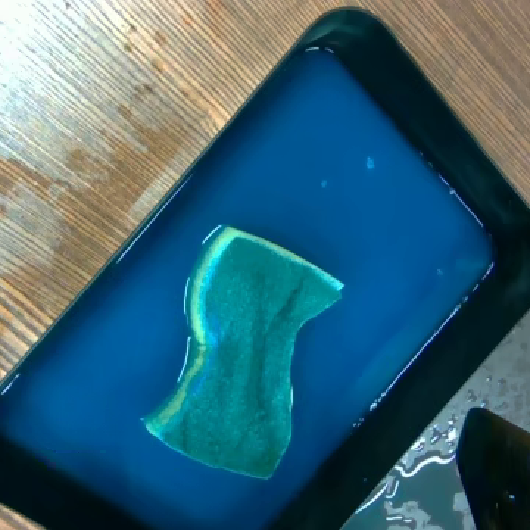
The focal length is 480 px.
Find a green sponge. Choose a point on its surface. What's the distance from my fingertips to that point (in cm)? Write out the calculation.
Where the fingertips would meet: at (216, 435), depth: about 9.5 cm
Green sponge: at (258, 292), depth: about 22.8 cm
Forward = object depth - fingertip depth = 22.8 - 9.5 = 13.3 cm
Right of the fingertips: about 1.9 cm
Down from the fingertips: about -2.1 cm
Total distance = sqrt(forward^2 + right^2 + down^2) = sqrt(13.3^2 + 1.9^2 + (-2.1)^2) = 13.6 cm
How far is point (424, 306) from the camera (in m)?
0.279
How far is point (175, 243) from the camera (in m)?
0.241
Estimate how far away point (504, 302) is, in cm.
26.3
